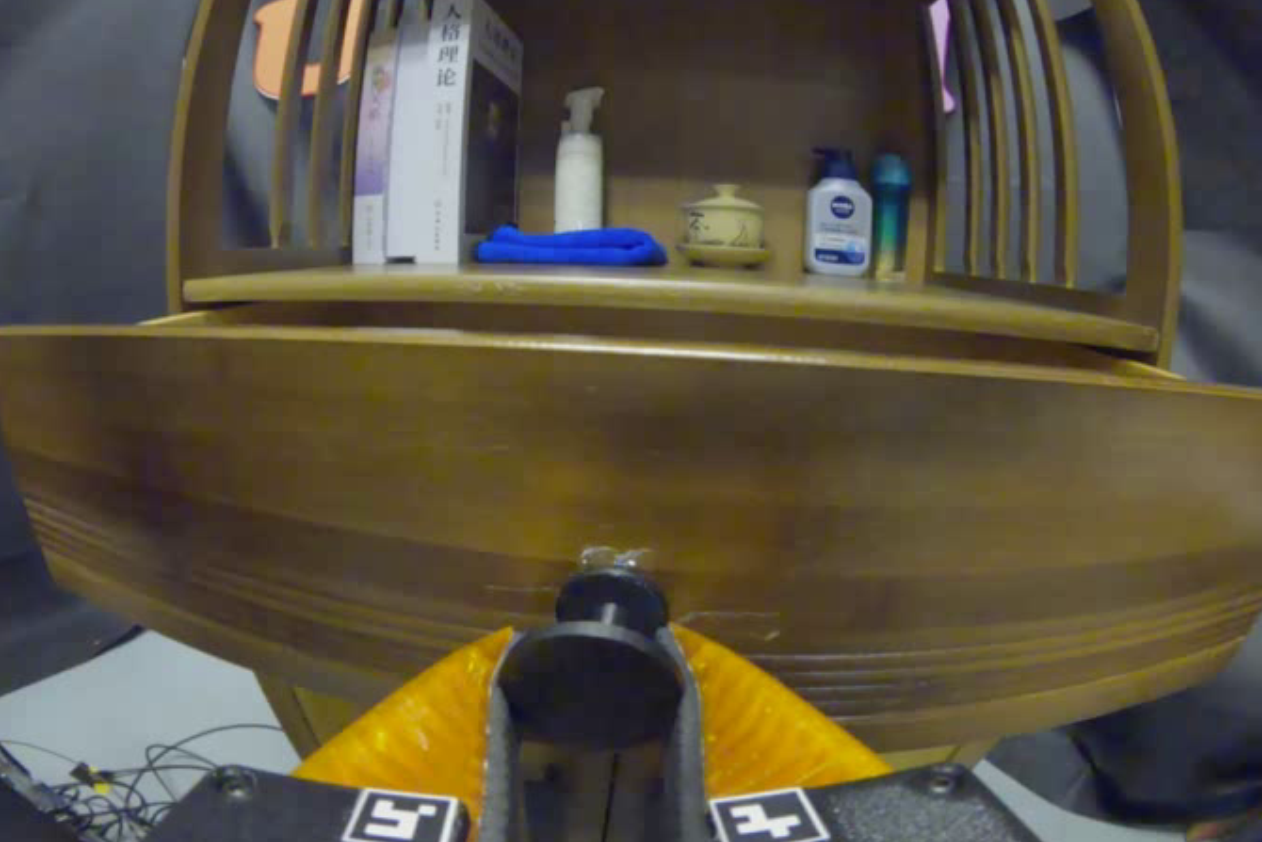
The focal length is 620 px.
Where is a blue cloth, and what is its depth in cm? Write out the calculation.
Position in the image: (622, 247)
Edge pixels: (481, 244), (662, 247)
Span in the image = √((662 - 481)² + (247 - 244)²) = 181 px
Actual span ≈ 14.0 cm
Distance from the camera = focal length × actual span / span in the image = 620 × 14.0 / 181 = 48.0 cm
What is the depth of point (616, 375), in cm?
13.4
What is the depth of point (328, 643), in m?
0.171
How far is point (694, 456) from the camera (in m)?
0.136
